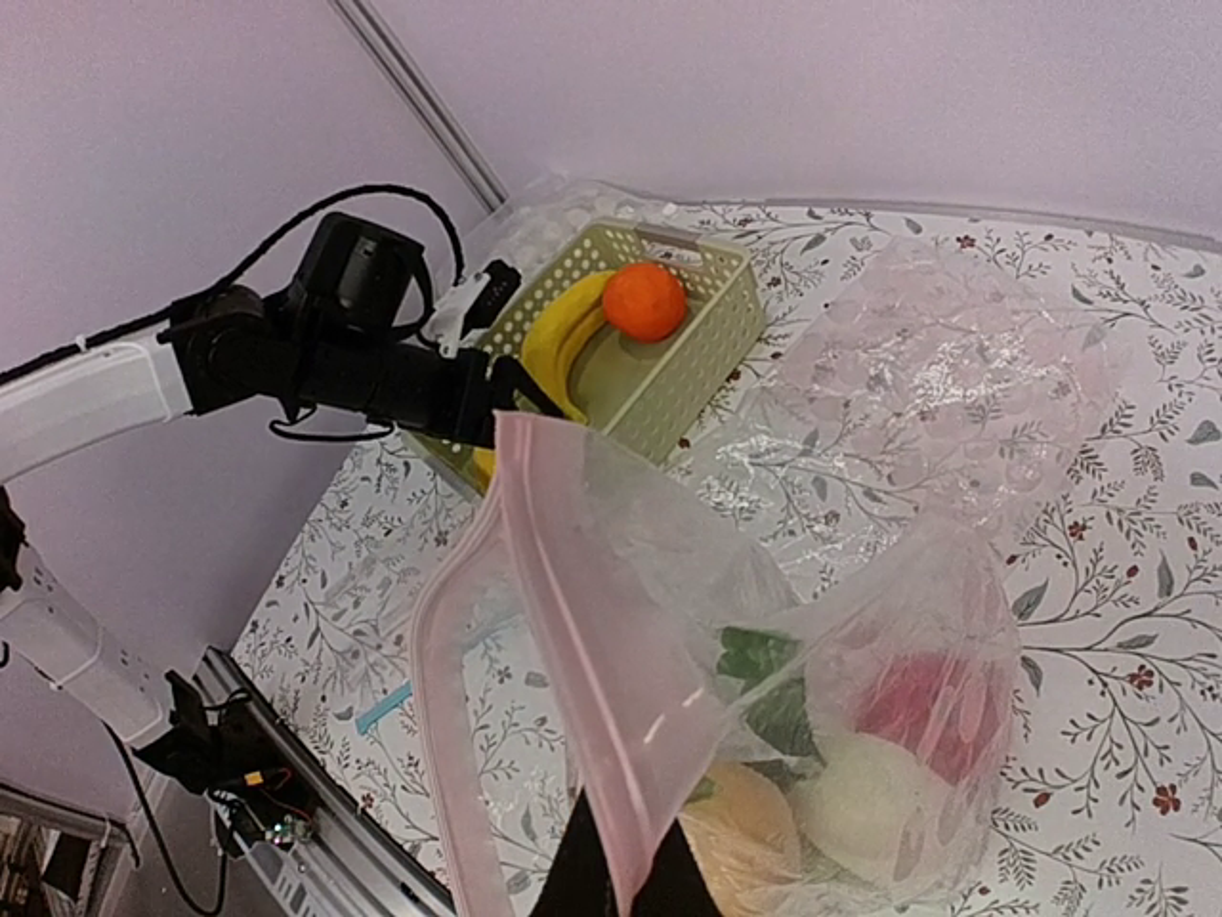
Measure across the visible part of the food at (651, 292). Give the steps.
Actual size: about 6.9 cm
Opposite edges: (622, 333), (668, 271)
Size in the image = sqrt((668 - 622)^2 + (333 - 271)^2) = 77 px
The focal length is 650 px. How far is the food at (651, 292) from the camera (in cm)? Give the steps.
Depth = focal length * actual size / size in the image = 650 * 6.9 / 77 = 58.2 cm
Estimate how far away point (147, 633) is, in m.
0.618
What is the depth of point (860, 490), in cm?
43.7
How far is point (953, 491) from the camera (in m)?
0.403
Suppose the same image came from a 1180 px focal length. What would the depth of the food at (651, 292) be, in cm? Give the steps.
Depth = focal length * actual size / size in the image = 1180 * 6.9 / 77 = 105.7 cm
